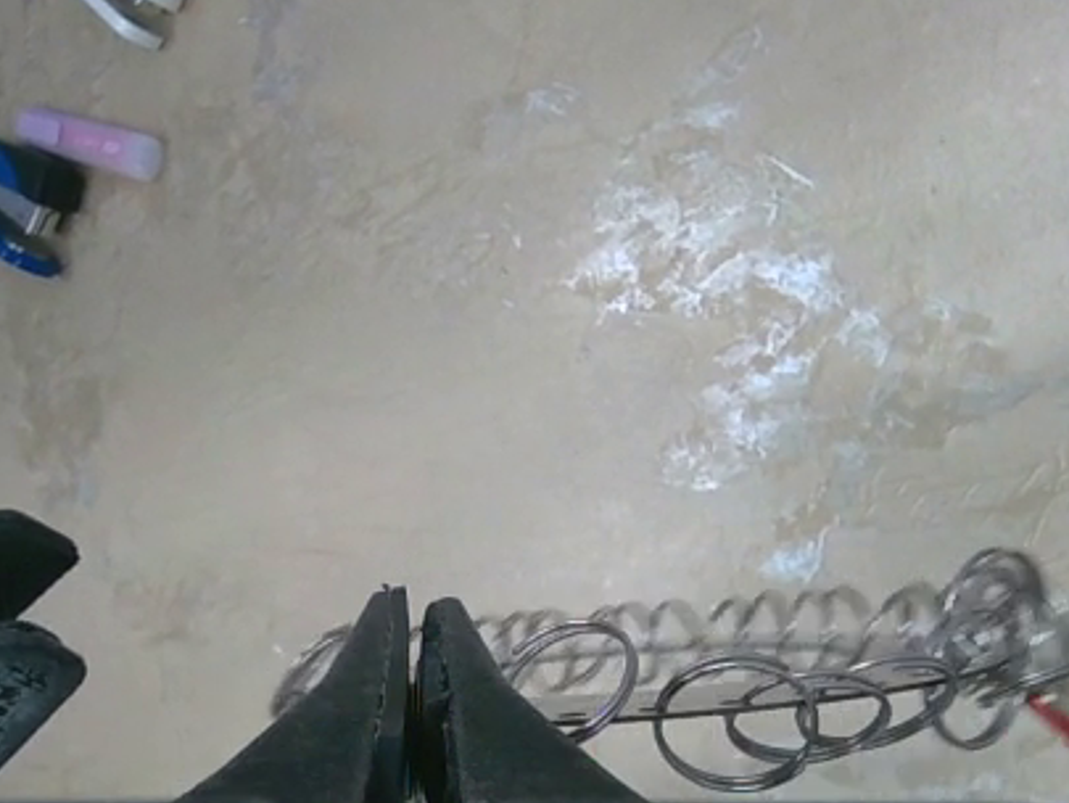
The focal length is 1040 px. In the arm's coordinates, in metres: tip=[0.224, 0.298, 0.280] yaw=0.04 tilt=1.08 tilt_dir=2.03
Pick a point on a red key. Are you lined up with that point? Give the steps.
Red key: at (1067, 725)
Spot straight below the gripper: (888, 587)
Error right in the picture ≈ 0.053 m
Error up in the picture ≈ -0.044 m
Picture right, in the arm's axes = (cos(yaw), sin(yaw)) = (cos(0.04), sin(0.04)) = (0.999, 0.040)
Picture up, in the arm's axes = (-sin(yaw), cos(yaw)) = (-0.040, 0.999)
Move = error right · picture right + error up · picture up = 0.053 · (0.999, 0.040) + (-0.044) · (-0.040, 0.999) = (0.055, -0.042) m
New position = tip + move = (0.224, 0.298) + (0.055, -0.042) = (0.279, 0.256) m
Distance to move = √(0.055² + (-0.042)²) = 0.069 m
Lined up (within 0.02 m)? 0.069 ≥ 0.02, so no
